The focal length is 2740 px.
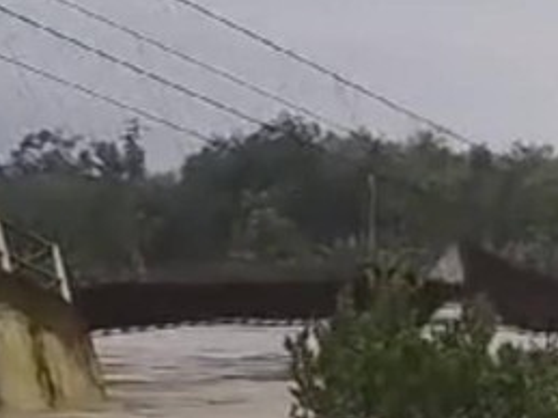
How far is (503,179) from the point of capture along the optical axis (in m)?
69.0

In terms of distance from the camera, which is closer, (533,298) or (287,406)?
(287,406)

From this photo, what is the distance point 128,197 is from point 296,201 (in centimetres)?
611

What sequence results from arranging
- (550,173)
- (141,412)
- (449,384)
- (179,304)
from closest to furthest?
1. (449,384)
2. (141,412)
3. (179,304)
4. (550,173)

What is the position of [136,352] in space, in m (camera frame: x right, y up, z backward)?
(-2.69, -2.71, -52.00)

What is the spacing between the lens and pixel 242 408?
31581 mm

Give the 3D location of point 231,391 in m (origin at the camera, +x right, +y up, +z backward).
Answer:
(-0.62, -2.40, -36.20)

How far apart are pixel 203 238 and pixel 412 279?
111 feet

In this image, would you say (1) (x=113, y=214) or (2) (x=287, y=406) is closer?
(2) (x=287, y=406)

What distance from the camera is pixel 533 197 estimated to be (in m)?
71.4

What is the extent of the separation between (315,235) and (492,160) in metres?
11.5

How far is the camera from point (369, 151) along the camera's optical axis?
2291 inches

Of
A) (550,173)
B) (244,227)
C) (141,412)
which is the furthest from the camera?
(550,173)

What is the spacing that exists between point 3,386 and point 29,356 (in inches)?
37.5

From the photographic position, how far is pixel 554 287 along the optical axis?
54.0 m

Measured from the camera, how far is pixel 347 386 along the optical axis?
19.5 meters

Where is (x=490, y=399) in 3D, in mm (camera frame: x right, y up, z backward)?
(1449, -1308, -18797)

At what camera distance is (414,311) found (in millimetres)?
20662

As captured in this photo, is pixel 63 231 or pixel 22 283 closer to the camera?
pixel 22 283

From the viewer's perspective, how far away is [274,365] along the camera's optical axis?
4541cm

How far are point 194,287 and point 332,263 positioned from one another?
4.09 m

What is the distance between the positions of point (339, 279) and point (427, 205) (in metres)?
12.8

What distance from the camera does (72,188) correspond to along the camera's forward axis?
171 feet
